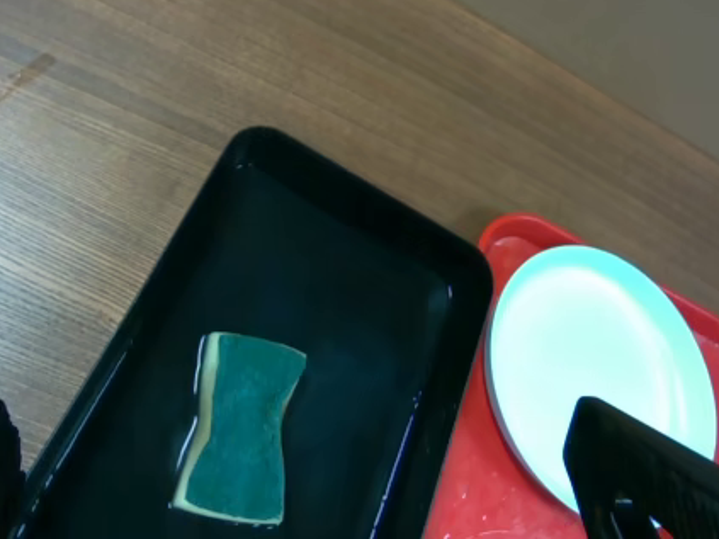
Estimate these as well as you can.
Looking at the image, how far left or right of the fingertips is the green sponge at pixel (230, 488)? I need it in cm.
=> 2.5 cm left.
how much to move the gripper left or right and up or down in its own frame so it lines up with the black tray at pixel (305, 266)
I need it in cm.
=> Shift 0.8 cm right and 10.0 cm down.
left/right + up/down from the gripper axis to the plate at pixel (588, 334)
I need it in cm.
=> Move the gripper 21.6 cm right and 16.9 cm down.
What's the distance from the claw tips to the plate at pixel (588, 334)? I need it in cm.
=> The gap is 37.5 cm.
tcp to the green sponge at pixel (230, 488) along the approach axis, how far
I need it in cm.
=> Around 8.5 cm forward.
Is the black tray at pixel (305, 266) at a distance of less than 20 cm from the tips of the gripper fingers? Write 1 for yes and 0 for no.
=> 0
